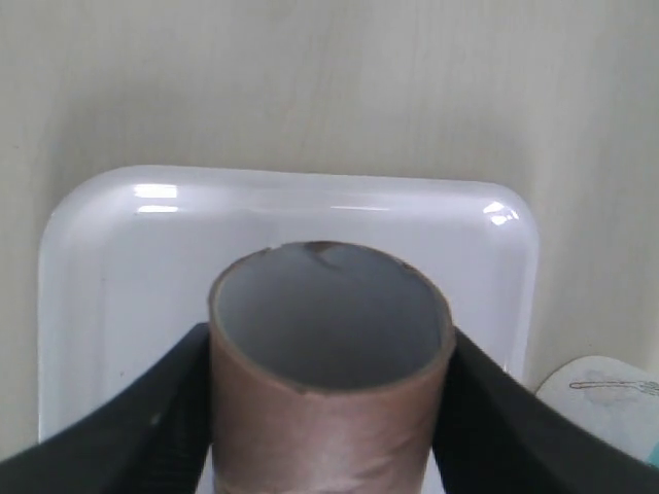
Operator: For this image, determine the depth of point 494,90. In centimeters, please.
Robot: 21.6 centimeters
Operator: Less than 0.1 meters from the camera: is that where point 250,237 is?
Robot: no
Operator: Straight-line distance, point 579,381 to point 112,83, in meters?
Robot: 0.234 meters
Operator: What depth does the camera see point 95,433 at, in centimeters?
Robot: 7.0 centimeters
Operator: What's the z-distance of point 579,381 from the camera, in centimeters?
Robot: 24.1 centimeters
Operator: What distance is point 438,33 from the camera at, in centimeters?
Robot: 20.2 centimeters
